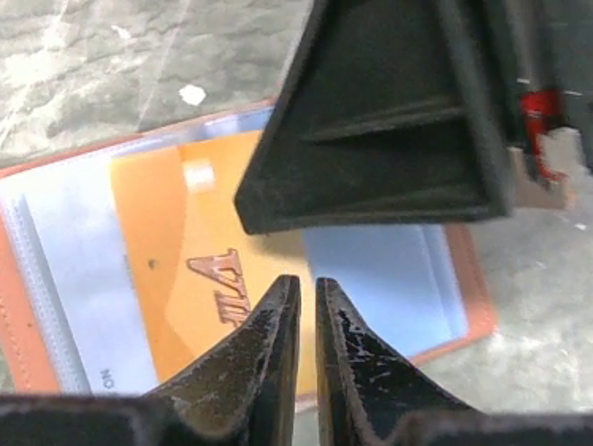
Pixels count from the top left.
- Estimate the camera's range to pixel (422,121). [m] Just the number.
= 0.136
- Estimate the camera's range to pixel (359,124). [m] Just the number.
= 0.147
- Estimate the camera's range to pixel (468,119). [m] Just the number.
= 0.134
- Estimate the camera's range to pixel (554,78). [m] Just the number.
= 0.122
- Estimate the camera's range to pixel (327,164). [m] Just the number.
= 0.160
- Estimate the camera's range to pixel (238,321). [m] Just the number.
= 0.195
